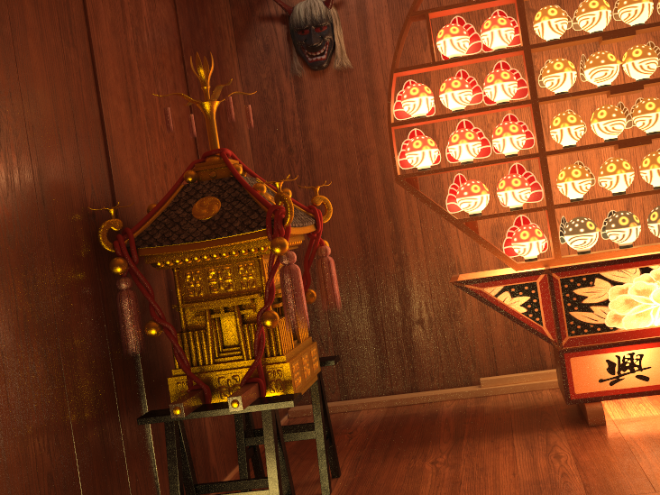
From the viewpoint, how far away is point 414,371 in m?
3.99

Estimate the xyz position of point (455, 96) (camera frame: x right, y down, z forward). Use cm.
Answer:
(52, -63, 326)

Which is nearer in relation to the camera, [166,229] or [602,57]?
[166,229]

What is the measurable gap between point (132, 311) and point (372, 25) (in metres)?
2.20

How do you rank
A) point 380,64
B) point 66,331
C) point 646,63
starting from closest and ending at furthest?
point 66,331
point 646,63
point 380,64

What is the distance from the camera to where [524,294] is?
313cm

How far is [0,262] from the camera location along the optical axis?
1.91 m

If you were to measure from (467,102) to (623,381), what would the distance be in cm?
129

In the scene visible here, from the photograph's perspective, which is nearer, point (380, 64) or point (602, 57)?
point (602, 57)

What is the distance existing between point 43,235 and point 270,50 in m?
2.23

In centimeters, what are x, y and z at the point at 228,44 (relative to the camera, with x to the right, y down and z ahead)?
(-50, -101, 396)

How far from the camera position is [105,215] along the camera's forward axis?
8.03ft

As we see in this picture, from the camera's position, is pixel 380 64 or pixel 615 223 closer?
pixel 615 223

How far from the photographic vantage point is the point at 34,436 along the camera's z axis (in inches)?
76.4

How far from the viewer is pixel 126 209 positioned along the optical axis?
257 centimetres

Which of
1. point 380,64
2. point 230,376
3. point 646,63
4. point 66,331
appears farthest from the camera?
point 380,64

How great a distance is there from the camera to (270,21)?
4048 mm

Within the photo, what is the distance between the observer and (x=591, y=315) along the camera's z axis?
309 cm

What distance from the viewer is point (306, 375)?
2512 mm

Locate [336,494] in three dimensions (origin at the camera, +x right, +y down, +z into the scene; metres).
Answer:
(0.02, 0.84, 2.74)

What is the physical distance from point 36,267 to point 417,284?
2255mm

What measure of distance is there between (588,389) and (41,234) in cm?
211

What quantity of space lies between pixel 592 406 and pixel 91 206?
78.6 inches
